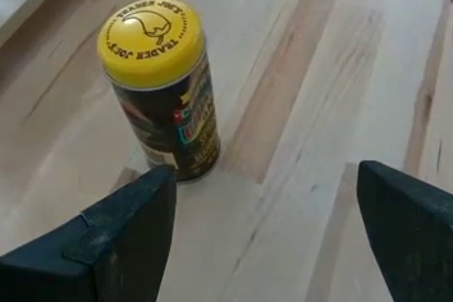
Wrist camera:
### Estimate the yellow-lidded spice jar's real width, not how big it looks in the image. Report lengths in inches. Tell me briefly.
Edge to edge, the yellow-lidded spice jar spans 1.7in.

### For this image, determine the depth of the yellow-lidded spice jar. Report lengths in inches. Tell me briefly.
From the viewpoint of this photo, the yellow-lidded spice jar is 7.0in away.

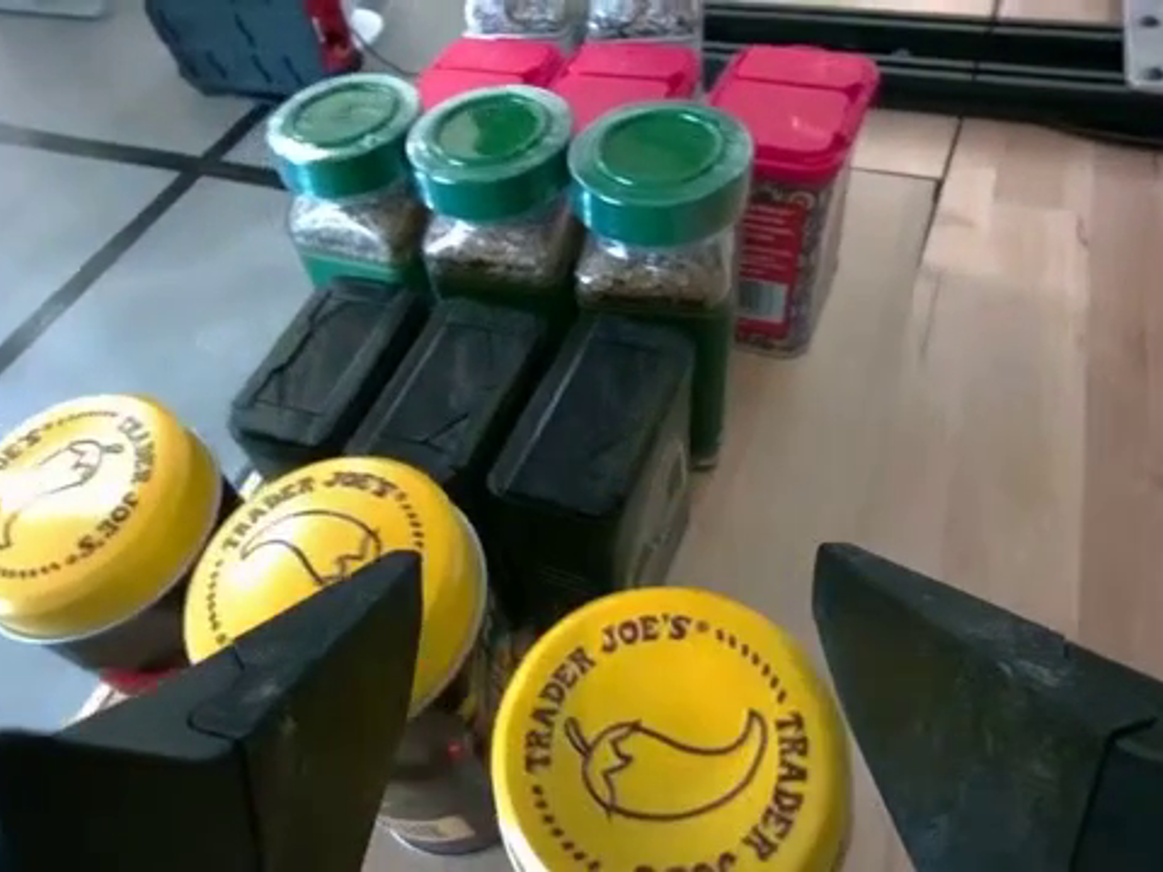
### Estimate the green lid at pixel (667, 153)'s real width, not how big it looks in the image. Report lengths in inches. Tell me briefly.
Edge to edge, the green lid at pixel (667, 153) spans 1.7in.

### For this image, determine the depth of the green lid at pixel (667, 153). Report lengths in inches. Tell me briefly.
From the viewpoint of this photo, the green lid at pixel (667, 153) is 7.5in away.

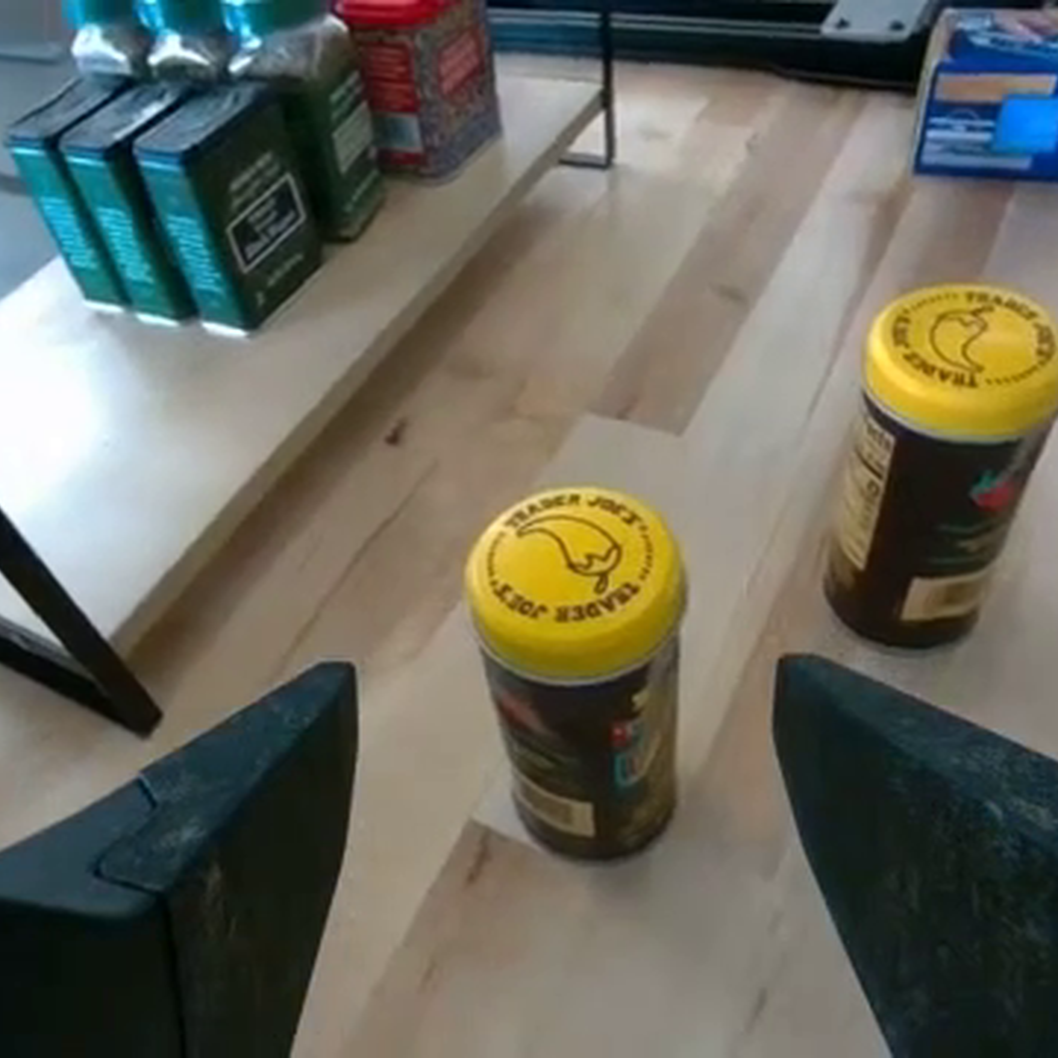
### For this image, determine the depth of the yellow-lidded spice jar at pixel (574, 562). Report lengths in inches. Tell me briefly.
From the viewpoint of this photo, the yellow-lidded spice jar at pixel (574, 562) is 8.2in away.

